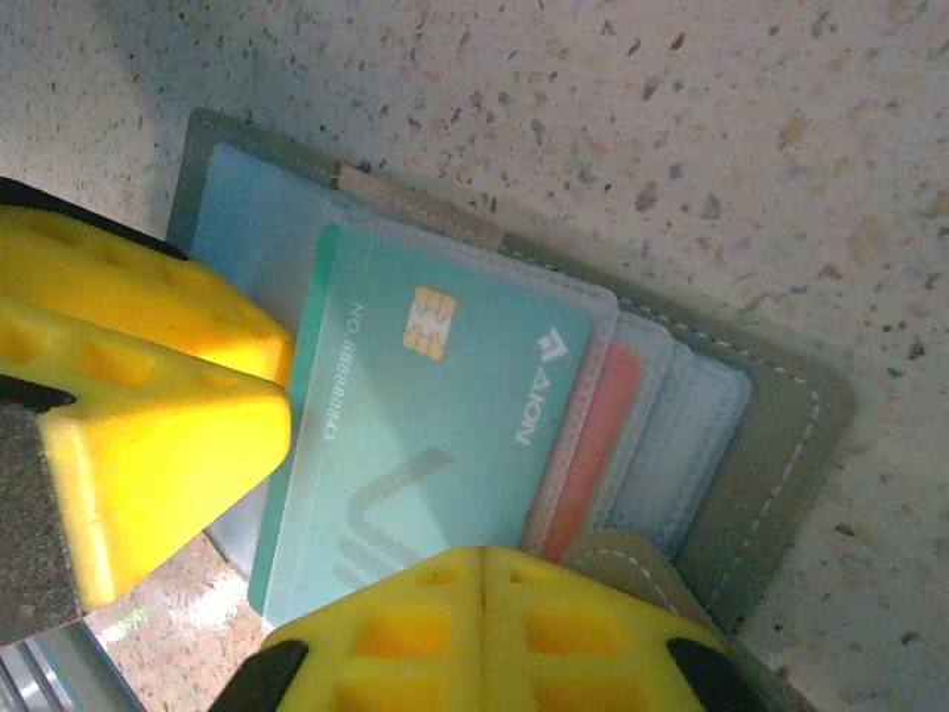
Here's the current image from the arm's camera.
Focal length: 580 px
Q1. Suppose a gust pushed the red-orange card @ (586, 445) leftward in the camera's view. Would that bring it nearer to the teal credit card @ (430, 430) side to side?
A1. yes

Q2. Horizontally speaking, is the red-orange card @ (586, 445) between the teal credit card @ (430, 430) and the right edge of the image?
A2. yes

